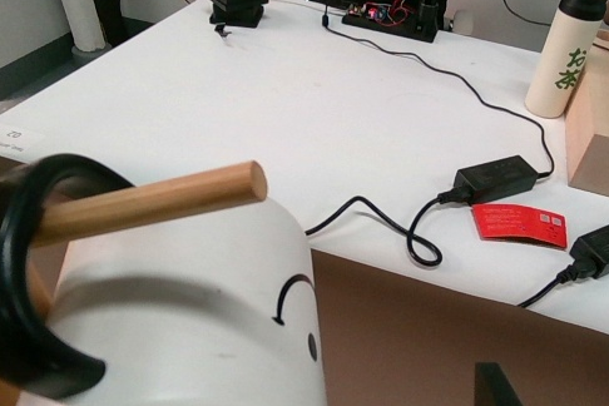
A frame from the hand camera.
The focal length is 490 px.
by how far is the wooden rack peg above or below the gripper axis in the wrist cam image
A rough figure will do.
Should be 6 cm up.

Find the distance between the wooden rack peg and the camera. A rough figure will do.
Depth: 11 cm.

Which direction and how far sideways to align the fingertips with the wooden rack peg? A rough figure will do.
That's 4 cm to the left.

